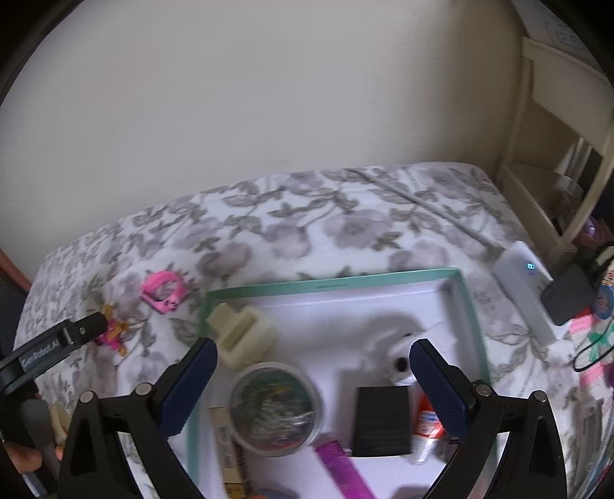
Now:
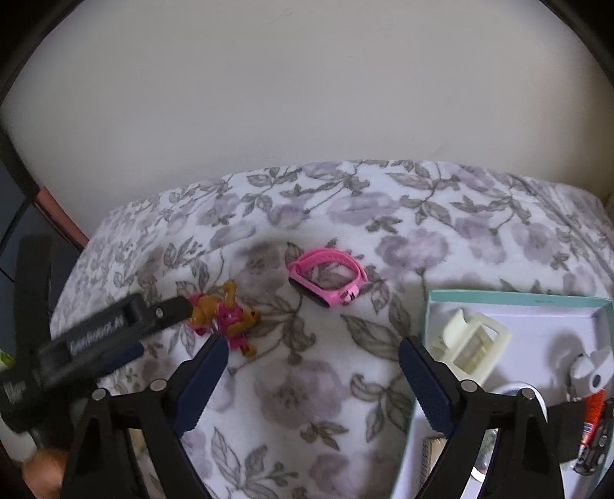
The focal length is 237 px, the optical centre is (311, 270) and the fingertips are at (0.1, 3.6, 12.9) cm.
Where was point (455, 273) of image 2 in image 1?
[253, 274]
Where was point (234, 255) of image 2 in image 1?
[118, 284]
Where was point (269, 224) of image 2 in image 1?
[139, 257]
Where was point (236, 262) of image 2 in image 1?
[119, 289]
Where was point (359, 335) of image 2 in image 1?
[179, 332]
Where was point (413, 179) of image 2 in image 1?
[240, 198]
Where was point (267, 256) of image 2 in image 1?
[135, 282]
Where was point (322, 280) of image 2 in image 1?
[162, 294]
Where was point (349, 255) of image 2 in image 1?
[178, 273]
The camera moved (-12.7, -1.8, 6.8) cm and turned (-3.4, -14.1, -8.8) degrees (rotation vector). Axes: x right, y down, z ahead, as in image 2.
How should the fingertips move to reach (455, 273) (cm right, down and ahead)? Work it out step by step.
In image 1: (253, 274)
Lens distortion: too large to triangulate
Depth by eye ~ 18.2 cm
Right of the camera ~ 12.7 cm
Down from the camera ~ 0.2 cm
Offset = (right, down, depth) - fingertips = (12.7, 0.2, 18.2) - (0.1, 3.6, 12.9) = (12.6, -3.4, 5.3) cm
Between the fingers? no
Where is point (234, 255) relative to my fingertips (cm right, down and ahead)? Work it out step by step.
In image 1: (118, 284)
Lens distortion: too large to triangulate
Depth by eye ~ 25.8 cm
Right of the camera ~ -8.8 cm
Down from the camera ~ -1.7 cm
Offset = (right, down, depth) - fingertips = (-8.8, -1.7, 25.8) - (0.1, 3.6, 12.9) = (-8.9, -5.3, 12.9) cm
Between the fingers? no
